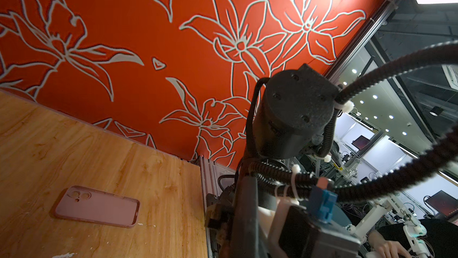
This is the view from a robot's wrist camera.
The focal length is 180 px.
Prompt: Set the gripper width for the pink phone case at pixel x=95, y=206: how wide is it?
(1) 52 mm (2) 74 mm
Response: 2

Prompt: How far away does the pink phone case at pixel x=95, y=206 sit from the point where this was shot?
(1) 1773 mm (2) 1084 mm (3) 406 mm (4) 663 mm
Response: 3

